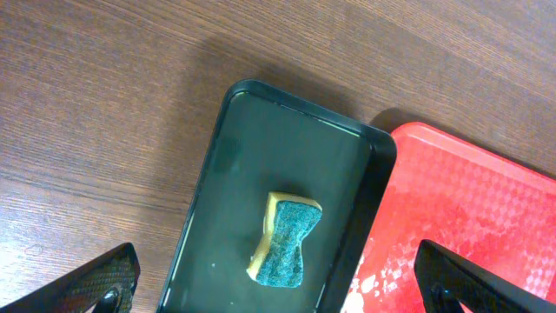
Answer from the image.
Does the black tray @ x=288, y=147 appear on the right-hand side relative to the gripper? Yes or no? yes
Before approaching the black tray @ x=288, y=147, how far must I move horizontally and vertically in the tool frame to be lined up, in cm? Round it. right: 1 centimetre, then down: 5 centimetres
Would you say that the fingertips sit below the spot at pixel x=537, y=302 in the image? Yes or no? no
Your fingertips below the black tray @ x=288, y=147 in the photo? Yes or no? yes
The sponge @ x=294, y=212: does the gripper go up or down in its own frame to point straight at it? down
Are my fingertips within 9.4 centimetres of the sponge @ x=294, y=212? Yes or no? no
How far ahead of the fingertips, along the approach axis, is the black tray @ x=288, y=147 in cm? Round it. 21 centimetres
